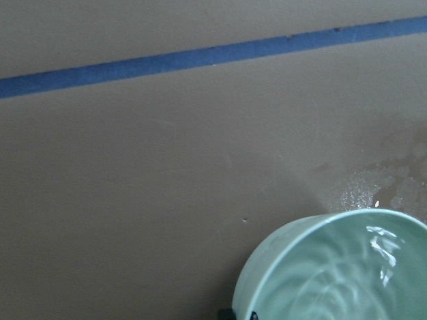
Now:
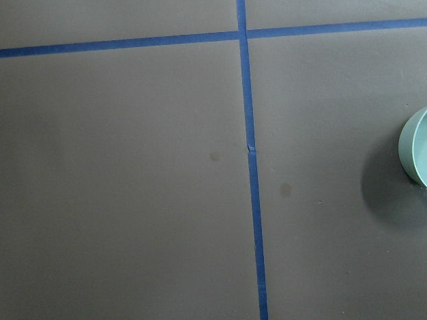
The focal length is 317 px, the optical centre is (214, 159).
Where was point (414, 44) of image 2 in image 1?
[245, 95]
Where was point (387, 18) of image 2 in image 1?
[182, 47]
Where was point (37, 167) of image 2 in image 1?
out of view
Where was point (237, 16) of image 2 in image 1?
out of view
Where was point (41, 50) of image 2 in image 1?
out of view
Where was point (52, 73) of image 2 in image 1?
out of view
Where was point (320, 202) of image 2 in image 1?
out of view
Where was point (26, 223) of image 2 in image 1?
out of view
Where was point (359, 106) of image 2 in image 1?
[145, 240]
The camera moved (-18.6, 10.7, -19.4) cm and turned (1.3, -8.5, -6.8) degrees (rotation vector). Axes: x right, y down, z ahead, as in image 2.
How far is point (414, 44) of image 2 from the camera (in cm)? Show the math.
Match in image 1: (245, 95)
Lens distortion: small
Without the rotation = (245, 95) rotated by (-1.3, 8.5, 6.8) degrees = (300, 108)
Shift in x = 300 - 414 = -114 px
Pixels from centre = 300 - 214 = 86 px
Depth = (focal length * move right - pixels from centre * move ahead) / shift = (317 * (-18.6) - 86 * (-19.4)) / (-114) = (-5896.2 - (-1668.4)) / (-114) = -4227.8 / (-114) = 37.1 cm
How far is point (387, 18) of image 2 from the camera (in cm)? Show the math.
Match in image 1: (182, 47)
Lens distortion: small
Without the rotation = (182, 47) rotated by (-1.3, 8.5, 6.8) degrees = (242, 55)
Shift in x = 242 - 387 = -145 px
Pixels from centre = 242 - 214 = 28 px
Depth = (focal length * move right - pixels from centre * move ahead) / shift = (317 * (-18.6) - 28 * (-19.4)) / (-145) = (-5896.2 - (-543.2)) / (-145) = -5353 / (-145) = 36.9 cm
